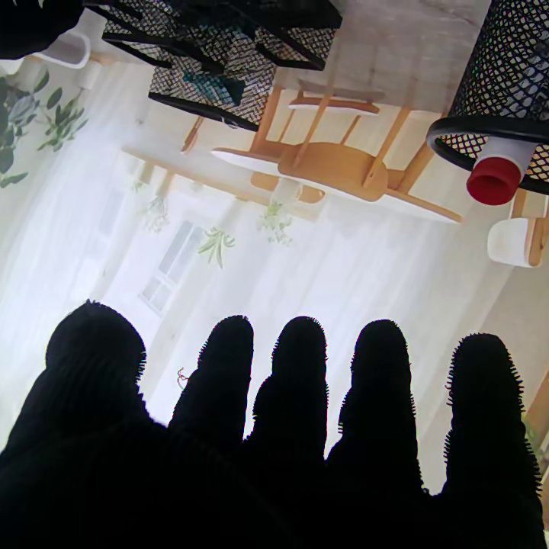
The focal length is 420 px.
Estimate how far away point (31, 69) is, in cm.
106.5
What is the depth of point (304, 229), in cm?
53.3
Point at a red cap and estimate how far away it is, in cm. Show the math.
Position in the image: (494, 178)
Opposite edges: (472, 170), (516, 192)
Size in the image = sqrt((516 - 472)**2 + (192 - 170)**2) = 49 px
Physical size ~ 1.4 cm
Depth = focal length * physical size / size in the image = 420 * 1.4 / 49 = 12.0 cm
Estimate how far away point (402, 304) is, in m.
0.447
